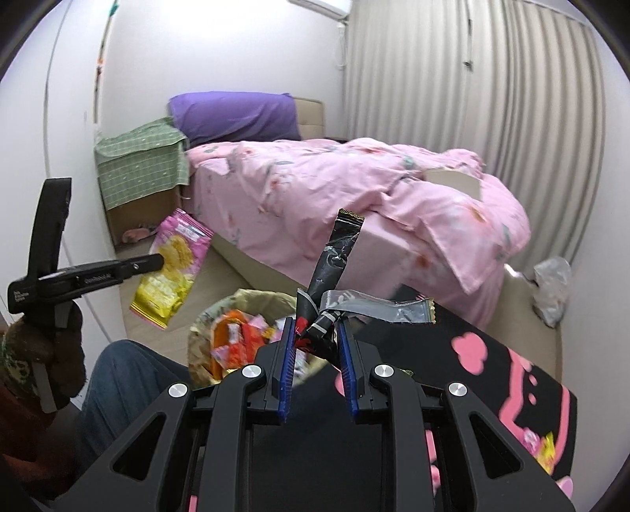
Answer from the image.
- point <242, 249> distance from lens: 108 cm.
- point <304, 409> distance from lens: 25 cm.
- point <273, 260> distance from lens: 91 cm.
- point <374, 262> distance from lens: 57 cm.
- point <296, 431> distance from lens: 23 cm.
